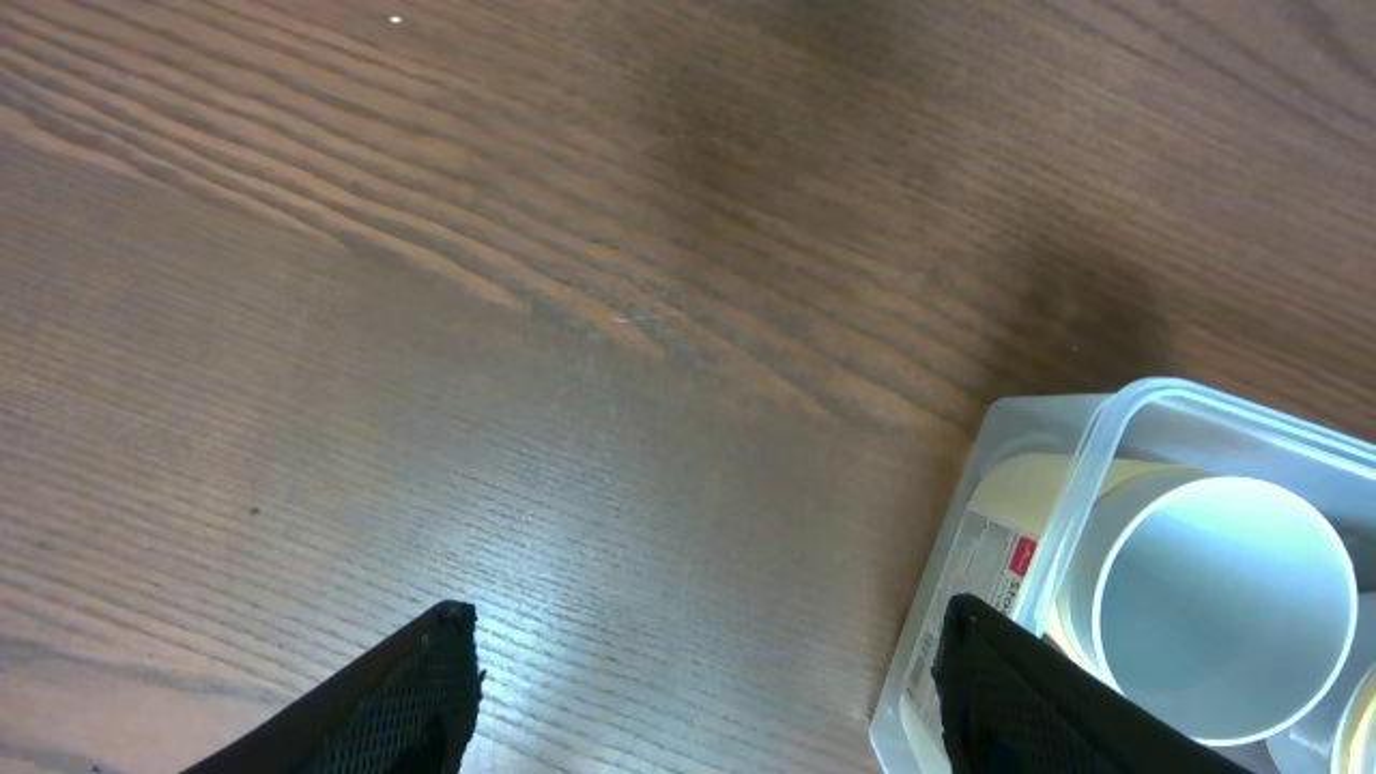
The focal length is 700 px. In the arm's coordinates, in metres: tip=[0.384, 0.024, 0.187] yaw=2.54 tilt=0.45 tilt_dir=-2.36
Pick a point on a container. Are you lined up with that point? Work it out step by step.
Container: at (1172, 422)
Where the gripper would land: (646, 461)
Gap right in the picture ≈ 0.160 m
Gap up in the picture ≈ 0.023 m
Picture right, in the arm's axes = (cos(yaw), sin(yaw)) = (cos(2.54), sin(2.54)) = (-0.824, 0.566)
Picture up, in the arm's axes = (-sin(yaw), cos(yaw)) = (-0.566, -0.824)
Move = gap right × picture right + gap up × picture up = 0.160 × (-0.824, 0.566) + 0.023 × (-0.566, -0.824) = (-0.145, 0.072) m
Goal = tip + move = (0.384, 0.024) + (-0.145, 0.072) = (0.239, 0.096) m
Length of the move = √((-0.145)² + 0.072²) = 0.162 m
Lined up (within 0.02 m)? 0.162 ≥ 0.02, so no
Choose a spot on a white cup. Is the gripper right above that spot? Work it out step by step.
White cup: at (1207, 600)
Where the gripper would land: (646, 461)
Gap right in the picture ≈ 0.186 m
Gap up in the picture ≈ -0.038 m
Picture right, in the arm's axes = (cos(yaw), sin(yaw)) = (cos(2.54), sin(2.54)) = (-0.824, 0.566)
Picture up, in the arm's axes = (-sin(yaw), cos(yaw)) = (-0.566, -0.824)
Move = gap right × picture right + gap up × picture up = 0.186 × (-0.824, 0.566) + (-0.038) × (-0.566, -0.824) = (-0.132, 0.137) m
Goal = tip + move = (0.384, 0.024) + (-0.132, 0.137) = (0.252, 0.161) m
Length of the move = √((-0.132)² + 0.137²) = 0.190 m
Lined up (within 0.02 m)? 0.190 ≥ 0.02, so no
